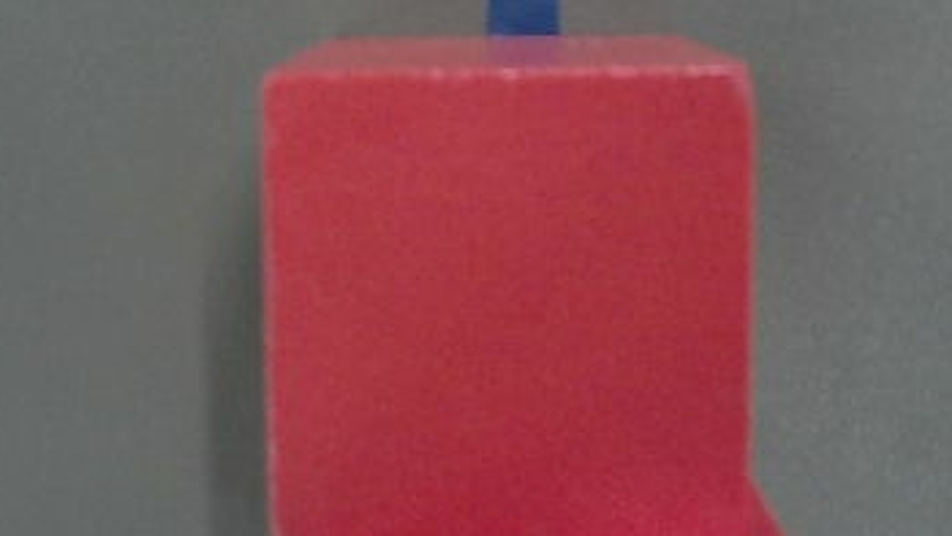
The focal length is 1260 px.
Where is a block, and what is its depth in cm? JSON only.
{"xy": [507, 221], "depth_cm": 12.1}
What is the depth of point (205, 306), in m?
0.18
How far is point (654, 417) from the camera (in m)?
0.12
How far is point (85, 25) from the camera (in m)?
0.17
